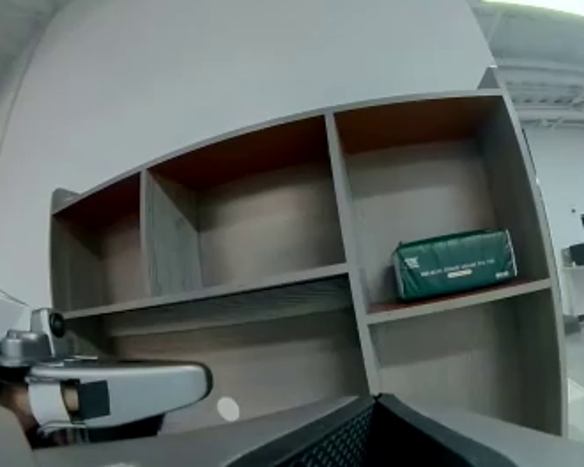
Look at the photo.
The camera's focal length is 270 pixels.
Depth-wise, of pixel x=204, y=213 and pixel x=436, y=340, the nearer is pixel x=436, y=340.
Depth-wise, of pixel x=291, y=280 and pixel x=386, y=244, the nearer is pixel x=291, y=280.
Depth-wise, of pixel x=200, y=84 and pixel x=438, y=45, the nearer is pixel x=438, y=45.
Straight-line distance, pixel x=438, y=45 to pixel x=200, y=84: 21.0 inches.
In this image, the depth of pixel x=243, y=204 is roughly 20.8 inches.
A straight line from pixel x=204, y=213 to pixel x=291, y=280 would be 11.7 inches long.
